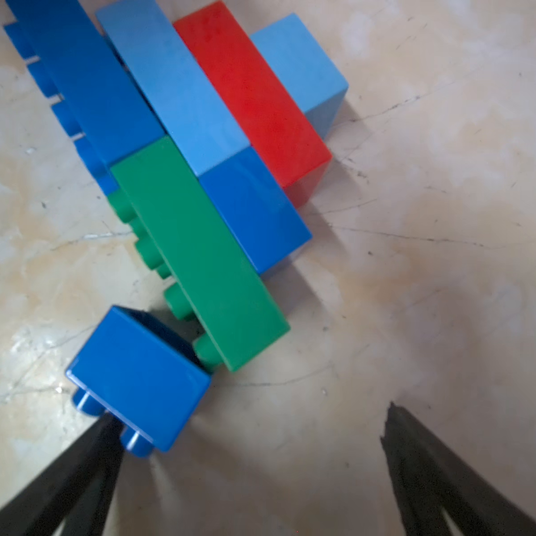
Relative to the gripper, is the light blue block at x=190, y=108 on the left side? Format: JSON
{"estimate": true}
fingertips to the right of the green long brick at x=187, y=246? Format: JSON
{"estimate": true}
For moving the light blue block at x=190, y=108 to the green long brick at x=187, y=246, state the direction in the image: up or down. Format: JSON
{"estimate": "down"}
